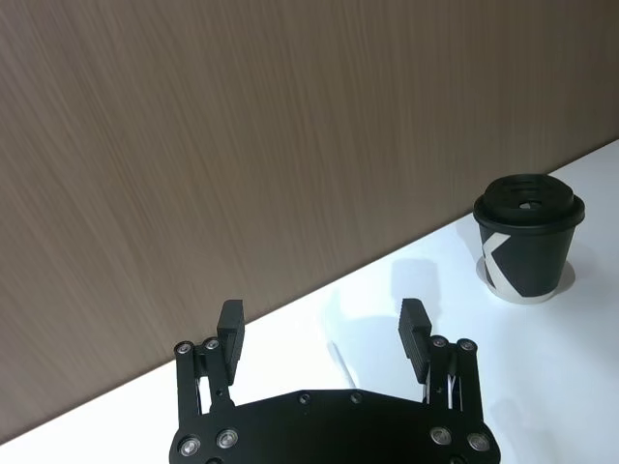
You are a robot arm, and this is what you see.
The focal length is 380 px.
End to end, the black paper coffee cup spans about 0.125 metres.
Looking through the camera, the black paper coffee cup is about 0.320 metres away.
